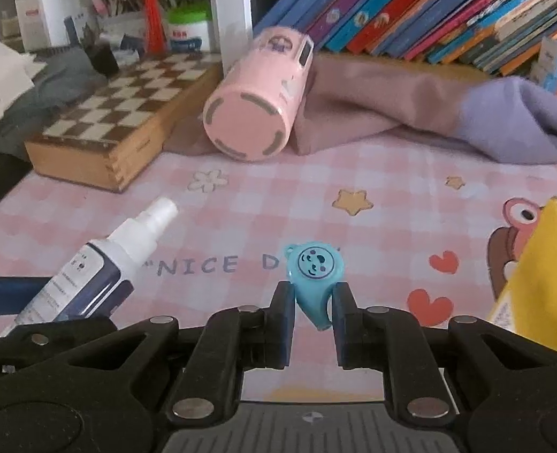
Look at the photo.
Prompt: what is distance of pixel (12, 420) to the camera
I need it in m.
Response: About 0.047m.

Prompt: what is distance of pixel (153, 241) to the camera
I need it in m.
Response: About 0.198m.

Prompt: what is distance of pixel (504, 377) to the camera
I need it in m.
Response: About 0.061m.

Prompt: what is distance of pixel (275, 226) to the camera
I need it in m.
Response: About 0.342m.

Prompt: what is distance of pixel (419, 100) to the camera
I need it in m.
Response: About 0.399m.

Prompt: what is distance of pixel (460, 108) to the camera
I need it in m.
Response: About 0.381m.

